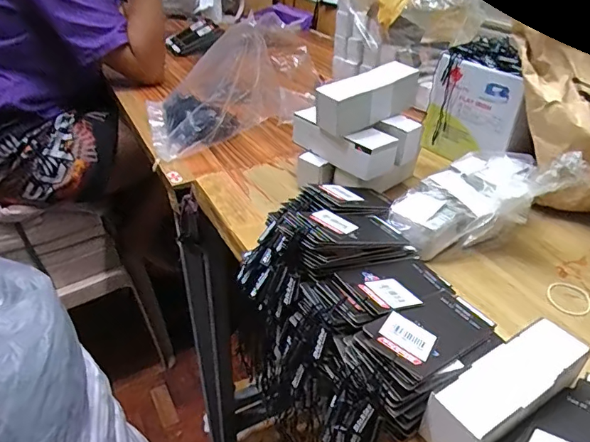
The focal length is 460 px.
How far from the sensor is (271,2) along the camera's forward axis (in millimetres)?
1483

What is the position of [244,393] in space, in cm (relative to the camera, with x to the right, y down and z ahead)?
(-9.2, 31.2, 83.6)

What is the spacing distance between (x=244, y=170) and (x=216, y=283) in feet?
0.62

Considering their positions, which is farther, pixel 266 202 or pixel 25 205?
pixel 25 205

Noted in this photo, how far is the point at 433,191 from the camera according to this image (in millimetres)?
488

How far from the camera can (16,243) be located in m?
1.03

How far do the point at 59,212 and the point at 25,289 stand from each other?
1.737ft

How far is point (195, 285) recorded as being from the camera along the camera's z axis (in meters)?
0.71

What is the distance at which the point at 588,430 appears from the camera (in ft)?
0.93

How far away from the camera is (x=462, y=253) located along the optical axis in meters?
0.47

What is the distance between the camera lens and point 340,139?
0.51 meters

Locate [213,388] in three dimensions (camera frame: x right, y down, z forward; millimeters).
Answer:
(-144, 296, 818)

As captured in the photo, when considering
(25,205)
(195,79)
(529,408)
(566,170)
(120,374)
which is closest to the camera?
(529,408)

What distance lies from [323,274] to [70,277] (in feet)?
3.17

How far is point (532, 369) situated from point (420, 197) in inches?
8.54

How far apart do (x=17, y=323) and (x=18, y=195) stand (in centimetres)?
58.4

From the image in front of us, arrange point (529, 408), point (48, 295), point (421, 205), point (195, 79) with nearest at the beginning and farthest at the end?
1. point (529, 408)
2. point (421, 205)
3. point (48, 295)
4. point (195, 79)

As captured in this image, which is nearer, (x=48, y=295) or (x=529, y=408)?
(x=529, y=408)

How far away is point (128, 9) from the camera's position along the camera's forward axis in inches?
34.32

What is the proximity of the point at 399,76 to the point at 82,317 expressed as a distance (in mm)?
998

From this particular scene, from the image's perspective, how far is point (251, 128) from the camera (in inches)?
29.81

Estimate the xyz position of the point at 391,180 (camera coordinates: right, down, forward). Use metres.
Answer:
(0.117, -0.049, 0.566)
